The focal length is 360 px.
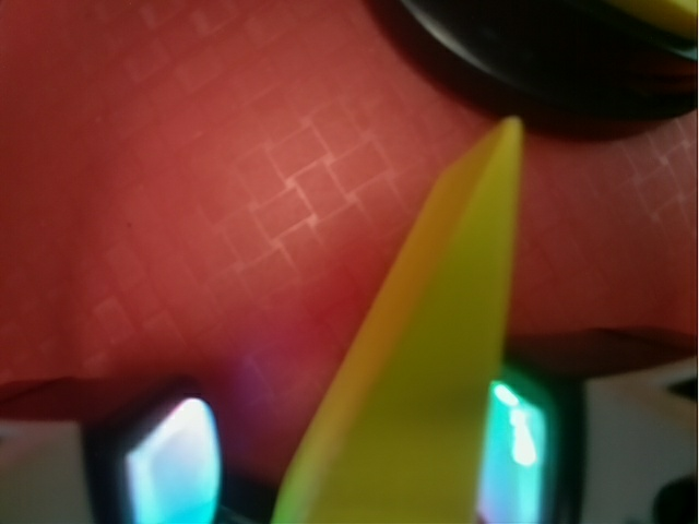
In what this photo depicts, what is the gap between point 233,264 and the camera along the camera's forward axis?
69 mm

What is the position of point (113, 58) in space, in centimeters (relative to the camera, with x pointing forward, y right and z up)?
(6.8, -4.4, 4.2)

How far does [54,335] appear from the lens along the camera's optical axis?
0.071 metres

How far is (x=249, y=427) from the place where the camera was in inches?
2.79

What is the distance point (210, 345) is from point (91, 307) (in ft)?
0.085

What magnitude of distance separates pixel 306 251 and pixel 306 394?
1.10 inches

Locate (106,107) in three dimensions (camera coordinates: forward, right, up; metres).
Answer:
(0.069, -0.045, 0.032)

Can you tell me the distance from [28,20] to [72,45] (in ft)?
0.049

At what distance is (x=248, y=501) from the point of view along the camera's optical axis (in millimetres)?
71

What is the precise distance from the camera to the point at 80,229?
70mm

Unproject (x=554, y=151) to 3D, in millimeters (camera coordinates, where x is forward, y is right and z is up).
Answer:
(66, 42, 22)

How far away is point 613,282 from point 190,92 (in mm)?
90

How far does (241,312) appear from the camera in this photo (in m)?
0.070

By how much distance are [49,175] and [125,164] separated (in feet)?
0.056

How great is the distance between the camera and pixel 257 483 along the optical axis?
71 millimetres

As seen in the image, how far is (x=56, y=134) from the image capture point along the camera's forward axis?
6.9 centimetres

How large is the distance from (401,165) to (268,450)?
0.202 feet

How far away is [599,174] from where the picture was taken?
6.6 cm
